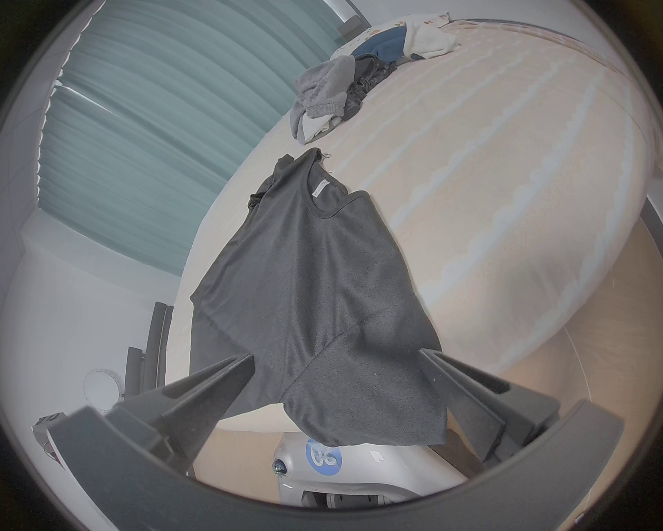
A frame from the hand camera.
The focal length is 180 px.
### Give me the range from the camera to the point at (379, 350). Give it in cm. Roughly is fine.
12 cm

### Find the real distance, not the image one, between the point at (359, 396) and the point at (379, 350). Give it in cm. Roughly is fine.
4 cm

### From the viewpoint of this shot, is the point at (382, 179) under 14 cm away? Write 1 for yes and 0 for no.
0

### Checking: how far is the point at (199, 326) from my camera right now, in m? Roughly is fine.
0.40 m

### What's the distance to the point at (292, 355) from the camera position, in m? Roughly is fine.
0.17 m

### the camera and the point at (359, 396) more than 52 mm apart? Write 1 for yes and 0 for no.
1

